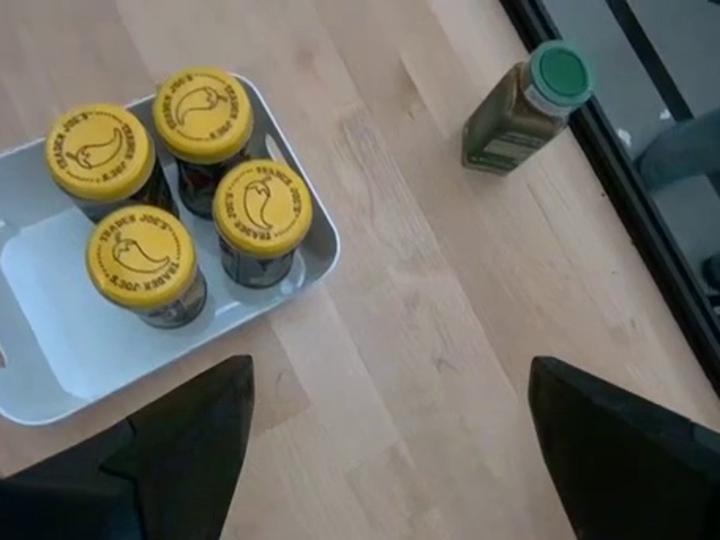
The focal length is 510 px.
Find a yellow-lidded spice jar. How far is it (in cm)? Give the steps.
Pixel: (146, 275)
Edge pixels: (126, 306), (177, 219)
Span in the image = √((177 − 126)² + (306 − 219)²) = 101 px
Actual span ≈ 4.7 cm
Distance from the camera = focal length × actual span ÷ span in the image = 510 × 4.7 ÷ 101 = 23.7 cm
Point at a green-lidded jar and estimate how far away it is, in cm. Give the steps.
Pixel: (518, 119)
Edge pixels: (469, 167), (581, 55)
Span in the image = √((581 − 469)² + (167 − 55)²) = 158 px
Actual span ≈ 10.8 cm
Distance from the camera = focal length × actual span ÷ span in the image = 510 × 10.8 ÷ 158 = 34.9 cm
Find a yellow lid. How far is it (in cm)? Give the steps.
Pixel: (202, 111)
Edge pixels: (178, 73), (229, 157)
Span in the image = √((229 − 178)² + (157 − 73)²) = 98 px
Actual span ≈ 5.0 cm
Distance from the camera = focal length × actual span ÷ span in the image = 510 × 5.0 ÷ 98 = 26.0 cm
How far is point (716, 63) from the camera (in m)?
1.57
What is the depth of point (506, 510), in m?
0.36
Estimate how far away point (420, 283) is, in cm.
38.3
